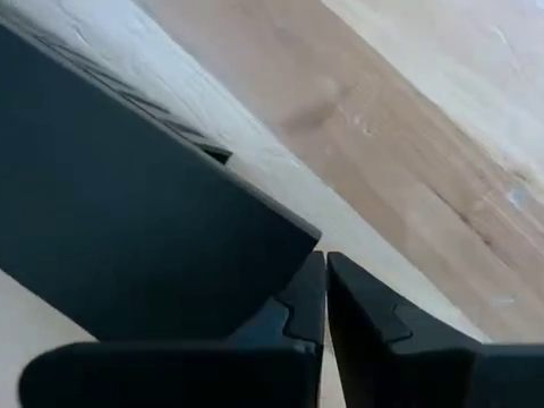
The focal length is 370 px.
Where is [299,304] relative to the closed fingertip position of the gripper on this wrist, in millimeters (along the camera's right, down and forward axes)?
(-11, 0, -39)

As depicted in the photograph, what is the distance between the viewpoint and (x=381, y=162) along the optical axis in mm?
122

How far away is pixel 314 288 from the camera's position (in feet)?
0.25

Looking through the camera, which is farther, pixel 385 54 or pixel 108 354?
pixel 385 54

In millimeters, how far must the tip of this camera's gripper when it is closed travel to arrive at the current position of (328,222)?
22

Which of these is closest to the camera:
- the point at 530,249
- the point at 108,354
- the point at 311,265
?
the point at 108,354

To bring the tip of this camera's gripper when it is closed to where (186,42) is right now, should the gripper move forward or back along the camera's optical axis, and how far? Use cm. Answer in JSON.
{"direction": "forward", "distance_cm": 2.1}

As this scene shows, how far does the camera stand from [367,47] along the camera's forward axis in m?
0.12

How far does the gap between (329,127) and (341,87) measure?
0.01 metres

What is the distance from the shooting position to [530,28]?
11.2 cm

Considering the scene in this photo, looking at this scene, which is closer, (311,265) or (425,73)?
(311,265)

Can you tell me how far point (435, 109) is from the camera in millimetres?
118

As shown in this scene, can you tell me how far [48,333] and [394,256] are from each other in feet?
0.45

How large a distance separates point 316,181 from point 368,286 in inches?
2.17

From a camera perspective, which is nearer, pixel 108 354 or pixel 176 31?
pixel 108 354

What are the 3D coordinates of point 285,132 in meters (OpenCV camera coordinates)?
(0.005, -0.025, 0.127)

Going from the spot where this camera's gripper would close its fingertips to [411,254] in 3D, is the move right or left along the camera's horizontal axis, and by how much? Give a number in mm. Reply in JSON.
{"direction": "right", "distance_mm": 31}

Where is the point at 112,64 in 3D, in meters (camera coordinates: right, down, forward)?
(-0.057, -0.050, 0.134)

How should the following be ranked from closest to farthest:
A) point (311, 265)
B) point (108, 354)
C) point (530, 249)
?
point (108, 354) < point (311, 265) < point (530, 249)

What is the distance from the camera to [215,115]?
131 millimetres

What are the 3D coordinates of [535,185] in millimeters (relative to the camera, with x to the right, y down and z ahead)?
(86, -6, 114)

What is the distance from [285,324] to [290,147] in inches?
3.03

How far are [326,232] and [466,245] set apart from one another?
4.7 centimetres

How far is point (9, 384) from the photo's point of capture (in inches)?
6.04

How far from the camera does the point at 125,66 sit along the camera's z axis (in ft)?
0.44

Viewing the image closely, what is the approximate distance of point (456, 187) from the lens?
11.9 cm

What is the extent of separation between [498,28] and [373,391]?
11.6 cm
